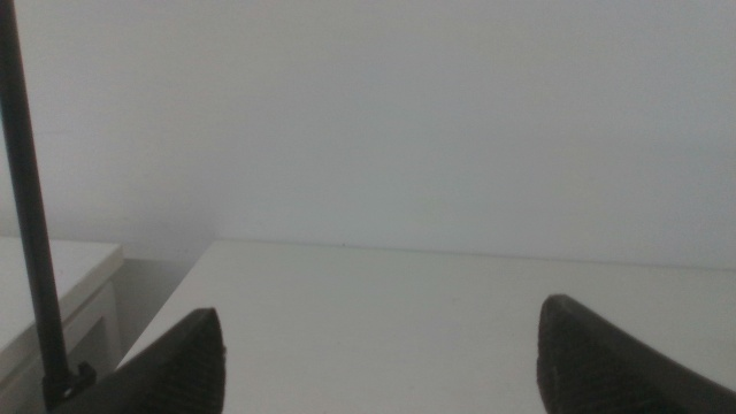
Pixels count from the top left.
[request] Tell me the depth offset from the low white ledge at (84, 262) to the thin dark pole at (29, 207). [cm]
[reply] -20.0 cm.
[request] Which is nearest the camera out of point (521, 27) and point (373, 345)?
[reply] Point (373, 345).
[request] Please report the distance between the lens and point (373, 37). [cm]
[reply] 57.9 cm.
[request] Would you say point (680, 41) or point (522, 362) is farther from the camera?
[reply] Point (680, 41).
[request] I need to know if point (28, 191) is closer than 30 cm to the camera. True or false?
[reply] False.
